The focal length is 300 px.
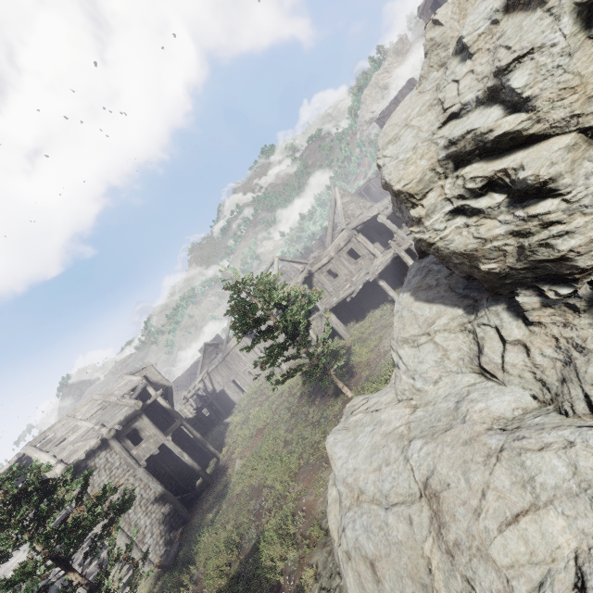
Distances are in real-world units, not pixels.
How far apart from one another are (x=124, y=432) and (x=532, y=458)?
21741 millimetres

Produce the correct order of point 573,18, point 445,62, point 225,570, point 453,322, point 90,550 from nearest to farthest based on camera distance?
point 573,18 → point 445,62 → point 453,322 → point 225,570 → point 90,550

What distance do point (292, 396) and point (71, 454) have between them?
44.0ft

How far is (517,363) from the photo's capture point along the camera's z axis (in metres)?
5.04

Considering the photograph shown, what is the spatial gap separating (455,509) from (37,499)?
13313mm

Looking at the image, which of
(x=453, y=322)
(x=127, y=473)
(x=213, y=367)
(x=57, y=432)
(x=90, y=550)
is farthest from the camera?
(x=213, y=367)

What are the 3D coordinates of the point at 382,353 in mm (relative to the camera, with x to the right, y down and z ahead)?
(4225, 2809, 14617)

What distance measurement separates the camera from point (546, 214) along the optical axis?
12.6 feet

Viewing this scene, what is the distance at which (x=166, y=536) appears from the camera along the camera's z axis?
1725 cm

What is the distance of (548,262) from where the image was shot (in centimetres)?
414

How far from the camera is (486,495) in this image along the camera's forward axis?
4.06m

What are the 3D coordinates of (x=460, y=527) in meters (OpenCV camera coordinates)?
(2.32, 3.26, 4.18)

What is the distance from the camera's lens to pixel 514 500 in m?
3.79

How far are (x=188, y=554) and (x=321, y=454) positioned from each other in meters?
8.96

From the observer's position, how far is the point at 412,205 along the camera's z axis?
546 cm

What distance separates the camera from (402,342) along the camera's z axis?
25.1 feet

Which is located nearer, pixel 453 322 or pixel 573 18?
pixel 573 18

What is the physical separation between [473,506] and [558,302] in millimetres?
3211

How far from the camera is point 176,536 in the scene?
1753 cm

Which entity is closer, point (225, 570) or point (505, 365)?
point (505, 365)

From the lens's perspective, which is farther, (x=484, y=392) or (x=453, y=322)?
(x=453, y=322)

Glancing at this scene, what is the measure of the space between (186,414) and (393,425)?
3880 cm

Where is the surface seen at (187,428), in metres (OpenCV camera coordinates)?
(-8.65, 10.49, 23.55)
